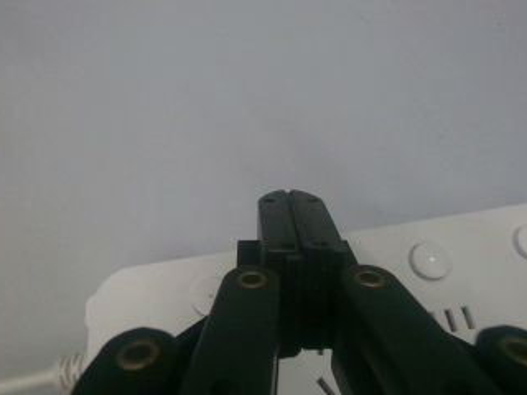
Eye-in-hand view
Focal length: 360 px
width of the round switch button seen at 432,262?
1.5 centimetres.
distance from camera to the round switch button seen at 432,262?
13.6 centimetres.
